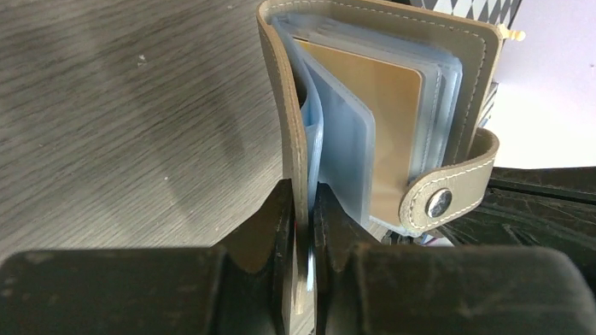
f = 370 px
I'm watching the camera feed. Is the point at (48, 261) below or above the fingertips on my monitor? below
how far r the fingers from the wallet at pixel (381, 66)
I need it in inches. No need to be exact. 2 inches
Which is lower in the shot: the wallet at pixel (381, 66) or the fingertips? the fingertips
